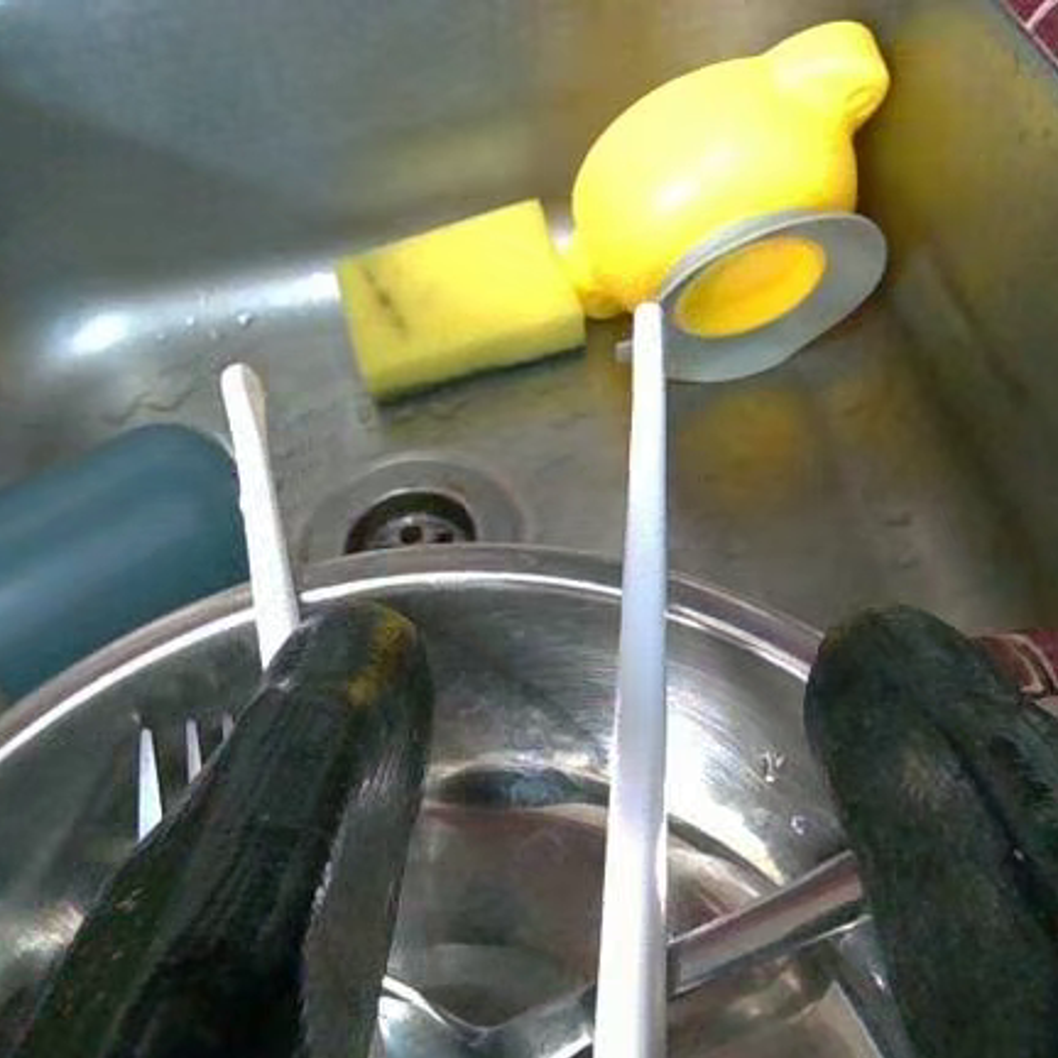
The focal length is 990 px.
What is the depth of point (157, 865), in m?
0.065
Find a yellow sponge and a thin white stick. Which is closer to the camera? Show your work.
Yellow sponge: pixel (471, 295), depth ≈ 40.0 cm
Thin white stick: pixel (633, 997), depth ≈ 9.0 cm
Depths: 9.0 < 40.0
Answer: thin white stick
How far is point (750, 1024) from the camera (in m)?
0.142
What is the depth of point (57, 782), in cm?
14.3
